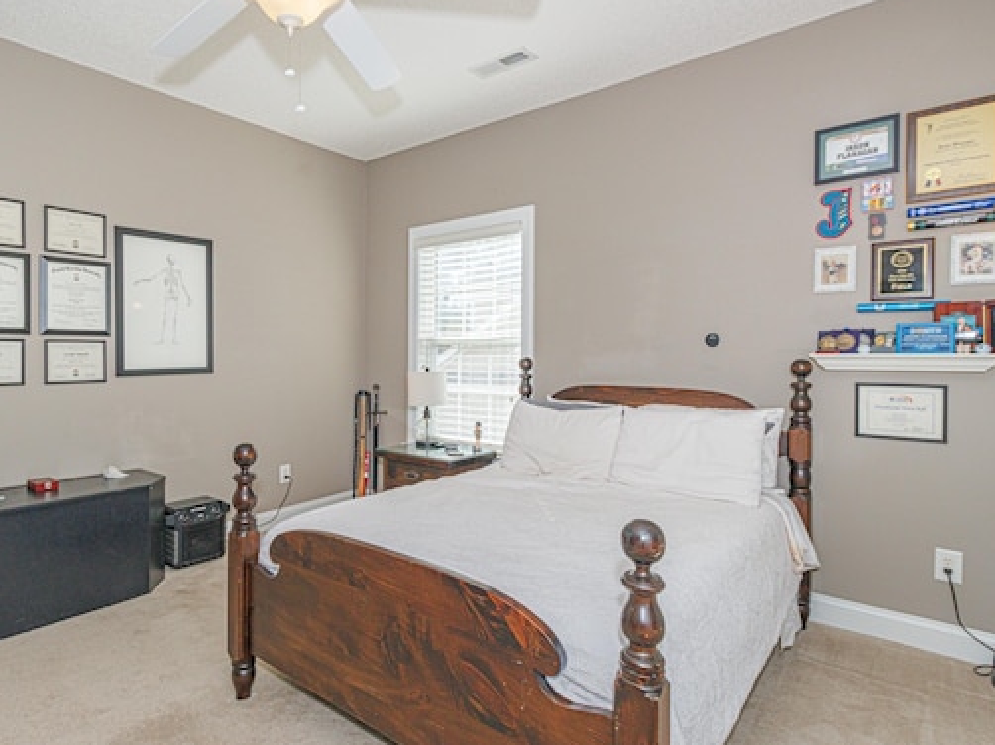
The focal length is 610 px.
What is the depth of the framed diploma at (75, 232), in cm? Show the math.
Opposite edges: (43, 232), (107, 232)
Actual size ≈ 34.9 cm
Size in the image = 107 − 43 = 64 px
Distance = focal length × actual size ÷ size in the image = 610 × 34.9 ÷ 64 = 332.6 cm
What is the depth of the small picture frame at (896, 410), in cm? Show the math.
Opposite edges: (855, 412), (947, 414)
Actual size ≈ 40.0 cm
Size in the image = √((947 − 855)² + (414 − 412)²) = 92 px
Distance = focal length × actual size ÷ size in the image = 610 × 40.0 ÷ 92 = 265.2 cm
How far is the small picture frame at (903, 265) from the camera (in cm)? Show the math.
Opposite edges: (871, 269), (933, 269)
Actual size ≈ 26.8 cm
Size in the image = 933 − 871 = 62 px
Distance = focal length × actual size ÷ size in the image = 610 × 26.8 ÷ 62 = 263.7 cm
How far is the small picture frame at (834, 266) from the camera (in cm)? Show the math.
Opposite edges: (834, 246), (834, 293)
Actual size ≈ 21.5 cm
Size in the image = 293 − 246 = 47 px
Distance = focal length × actual size ÷ size in the image = 610 × 21.5 ÷ 47 = 279.0 cm
